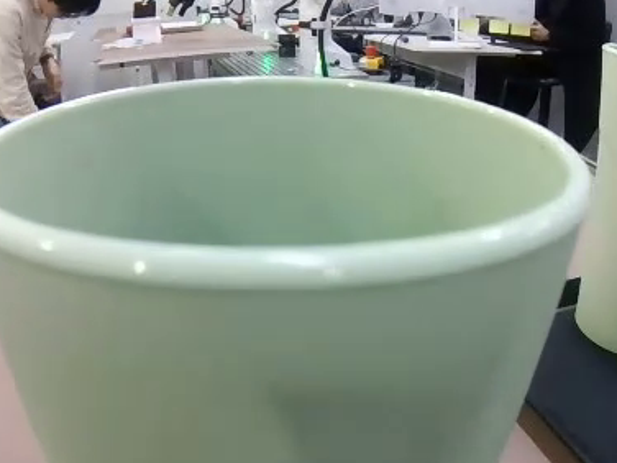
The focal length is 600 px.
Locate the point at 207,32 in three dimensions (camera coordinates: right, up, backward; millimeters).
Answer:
(-384, 784, -2223)

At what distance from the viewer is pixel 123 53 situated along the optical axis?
1731 millimetres

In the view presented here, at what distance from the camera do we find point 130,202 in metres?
0.10

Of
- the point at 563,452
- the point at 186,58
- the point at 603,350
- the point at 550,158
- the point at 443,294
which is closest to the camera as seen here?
the point at 443,294

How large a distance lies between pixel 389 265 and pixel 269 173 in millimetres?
67

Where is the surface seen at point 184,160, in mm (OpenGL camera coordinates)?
(-22, 13, -107)

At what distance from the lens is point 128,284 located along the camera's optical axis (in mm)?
46

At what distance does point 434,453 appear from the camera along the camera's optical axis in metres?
0.06

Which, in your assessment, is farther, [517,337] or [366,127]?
[366,127]

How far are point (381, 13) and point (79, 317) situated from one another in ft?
8.05

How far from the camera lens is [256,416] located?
0.167ft

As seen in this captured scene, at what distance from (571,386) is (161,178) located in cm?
24.4

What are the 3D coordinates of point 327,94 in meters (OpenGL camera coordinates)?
(0.004, 0.025, -0.108)

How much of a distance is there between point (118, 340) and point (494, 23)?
2.34 m

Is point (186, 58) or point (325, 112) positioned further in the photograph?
point (186, 58)

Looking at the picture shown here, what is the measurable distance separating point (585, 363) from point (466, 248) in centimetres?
28.1

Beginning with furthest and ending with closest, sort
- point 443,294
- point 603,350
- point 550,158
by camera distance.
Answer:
point 603,350
point 550,158
point 443,294

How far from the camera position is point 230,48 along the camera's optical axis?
5.971ft

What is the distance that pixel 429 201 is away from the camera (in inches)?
4.03

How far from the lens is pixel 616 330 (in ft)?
0.95

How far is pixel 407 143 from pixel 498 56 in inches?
94.83

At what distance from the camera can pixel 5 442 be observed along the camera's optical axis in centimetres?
23.6

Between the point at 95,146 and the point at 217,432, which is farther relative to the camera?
the point at 95,146
